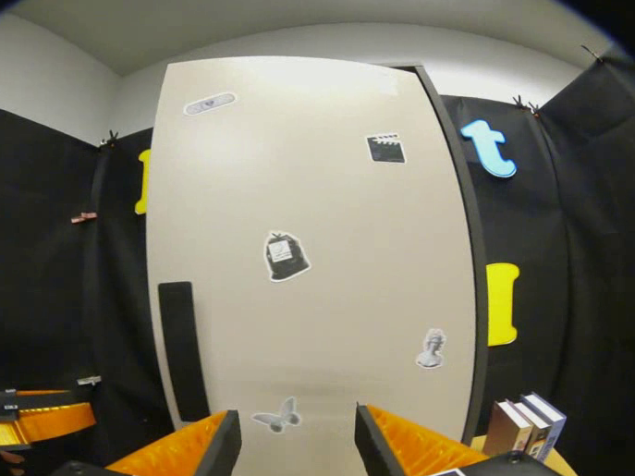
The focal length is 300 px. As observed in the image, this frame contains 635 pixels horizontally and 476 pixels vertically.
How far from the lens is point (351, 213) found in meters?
0.28

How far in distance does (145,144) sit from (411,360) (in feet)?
3.59

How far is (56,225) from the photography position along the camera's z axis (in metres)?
0.73

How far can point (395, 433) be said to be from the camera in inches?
3.92

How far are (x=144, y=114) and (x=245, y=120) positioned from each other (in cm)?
101.6

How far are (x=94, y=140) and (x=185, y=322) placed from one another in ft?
4.16

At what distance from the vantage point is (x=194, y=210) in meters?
0.28

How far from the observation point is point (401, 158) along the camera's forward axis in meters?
0.30

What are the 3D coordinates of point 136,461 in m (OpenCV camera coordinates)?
(-0.066, 0.092, 0.063)

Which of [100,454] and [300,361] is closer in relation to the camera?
[300,361]

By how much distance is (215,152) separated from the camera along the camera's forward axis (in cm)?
29.0

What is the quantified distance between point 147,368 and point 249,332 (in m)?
0.77

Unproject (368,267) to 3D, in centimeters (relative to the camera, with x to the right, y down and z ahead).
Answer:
(4.8, 3.1, 27.3)

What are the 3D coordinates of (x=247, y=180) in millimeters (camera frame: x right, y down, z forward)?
(-68, -66, 285)

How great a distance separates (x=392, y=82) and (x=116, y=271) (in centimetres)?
96.9

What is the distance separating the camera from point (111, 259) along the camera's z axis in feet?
2.71

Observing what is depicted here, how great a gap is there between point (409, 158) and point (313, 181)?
10.9cm

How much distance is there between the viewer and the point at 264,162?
29.0 cm

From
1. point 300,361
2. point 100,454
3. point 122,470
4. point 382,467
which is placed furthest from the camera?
point 100,454

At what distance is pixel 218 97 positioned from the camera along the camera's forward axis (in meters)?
0.31

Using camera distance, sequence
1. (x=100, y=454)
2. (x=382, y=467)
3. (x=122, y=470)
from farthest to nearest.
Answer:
1. (x=100, y=454)
2. (x=382, y=467)
3. (x=122, y=470)

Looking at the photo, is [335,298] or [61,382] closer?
[335,298]

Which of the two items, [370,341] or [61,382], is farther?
[61,382]
